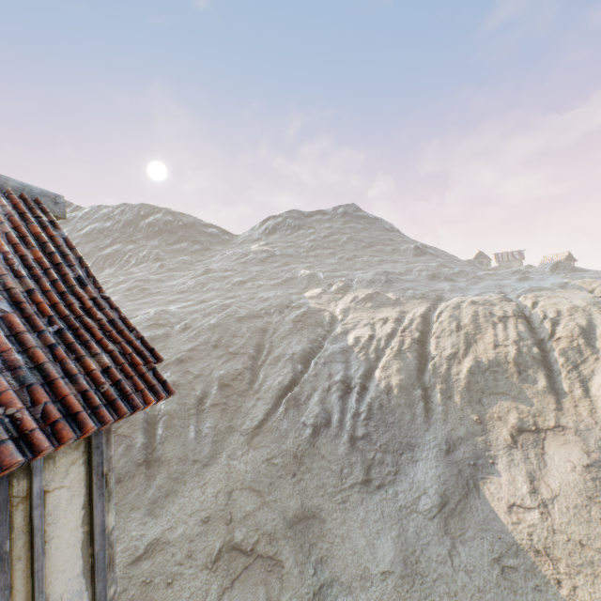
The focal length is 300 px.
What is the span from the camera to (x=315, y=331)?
36438 mm

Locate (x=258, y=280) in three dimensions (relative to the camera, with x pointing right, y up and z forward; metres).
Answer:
(-8.45, 4.08, 60.78)

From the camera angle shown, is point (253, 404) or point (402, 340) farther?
point (402, 340)

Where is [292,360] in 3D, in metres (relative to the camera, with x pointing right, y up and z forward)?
(-0.81, -6.06, 30.53)

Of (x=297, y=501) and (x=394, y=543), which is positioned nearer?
(x=394, y=543)

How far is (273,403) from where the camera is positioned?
2509 centimetres

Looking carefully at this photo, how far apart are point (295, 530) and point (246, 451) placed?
634 cm

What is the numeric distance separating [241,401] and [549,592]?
68.0ft

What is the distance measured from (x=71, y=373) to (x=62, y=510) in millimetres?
1305

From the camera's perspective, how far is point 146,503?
17703mm

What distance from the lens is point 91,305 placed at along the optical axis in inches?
154

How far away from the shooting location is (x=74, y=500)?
303 centimetres

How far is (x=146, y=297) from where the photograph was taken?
5569 cm

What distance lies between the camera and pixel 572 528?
13938 millimetres

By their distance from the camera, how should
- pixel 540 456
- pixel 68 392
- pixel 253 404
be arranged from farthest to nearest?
pixel 253 404 > pixel 540 456 > pixel 68 392

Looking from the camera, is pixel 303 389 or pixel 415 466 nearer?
pixel 415 466

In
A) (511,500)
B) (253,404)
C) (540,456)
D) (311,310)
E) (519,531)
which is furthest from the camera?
(311,310)

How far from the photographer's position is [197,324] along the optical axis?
129 ft

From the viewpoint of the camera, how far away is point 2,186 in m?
4.28

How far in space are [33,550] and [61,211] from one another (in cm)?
477

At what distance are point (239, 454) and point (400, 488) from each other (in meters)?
10.6

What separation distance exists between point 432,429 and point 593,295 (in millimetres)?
26313

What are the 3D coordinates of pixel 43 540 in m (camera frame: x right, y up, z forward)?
(-2.30, -2.15, 2.69)
